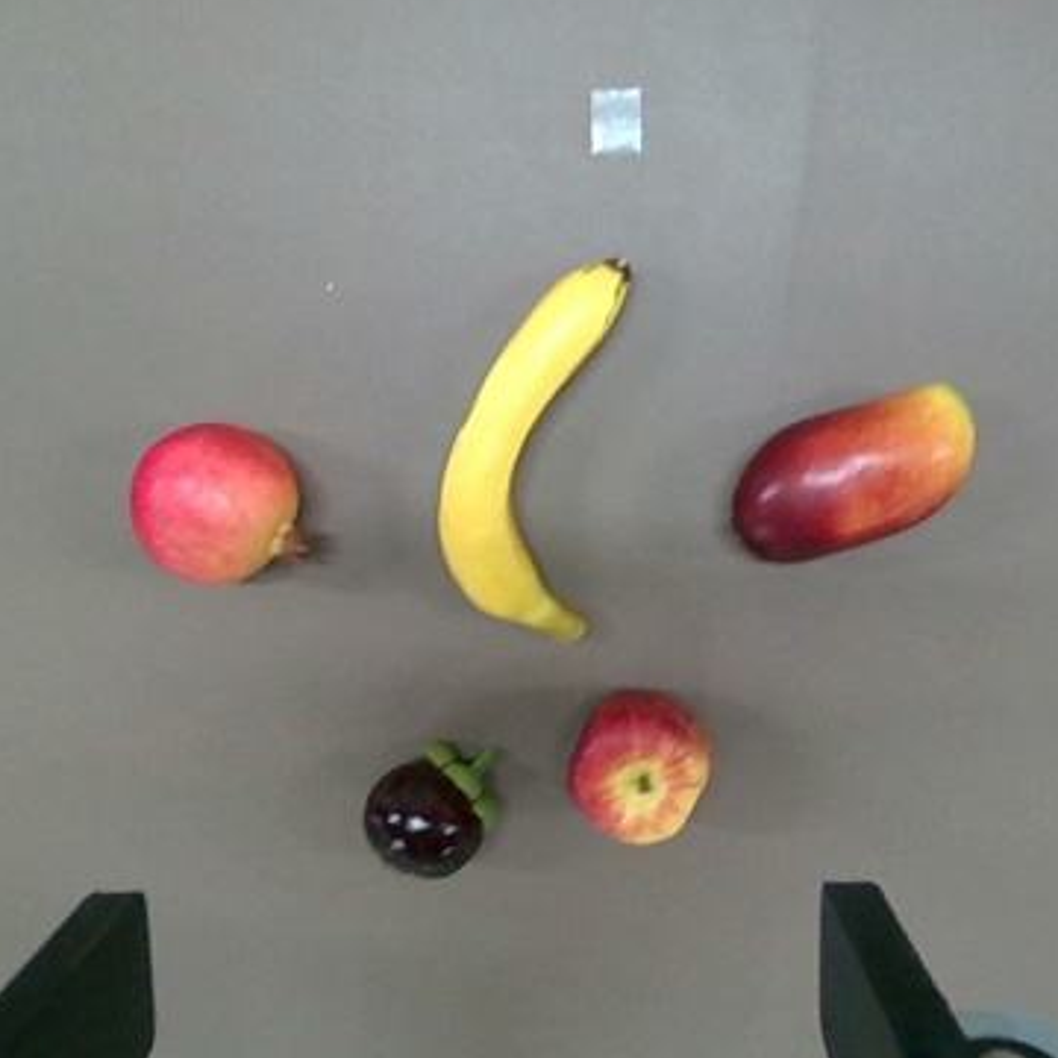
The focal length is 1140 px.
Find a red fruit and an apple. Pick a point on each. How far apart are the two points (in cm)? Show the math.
Red fruit: at (213, 492), depth ~ 52.4 cm
Apple: at (645, 750), depth ~ 53.8 cm
Difference across the image ~ 23.4 cm
Depth difference = 53.8 - 52.4 = 1.4 cm
Total distance = sqrt(difference across the image**2 + depth difference**2) = sqrt(23.4**2 + 1.4**2) = 23.4 cm
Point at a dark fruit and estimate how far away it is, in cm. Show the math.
Location: (427, 809)
Edge pixels: (365, 809), (495, 809)
Size in pixels = 495 - 365 = 130 px
True size ~ 6.5 cm
Distance from the camera = focal length * true size / size in pixels = 1140 * 6.5 / 130 = 57.0 cm
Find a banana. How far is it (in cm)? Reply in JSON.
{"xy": [486, 556], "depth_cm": 56.0}
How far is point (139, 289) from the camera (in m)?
0.58
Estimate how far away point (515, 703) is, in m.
0.60
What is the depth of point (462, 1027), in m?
0.63
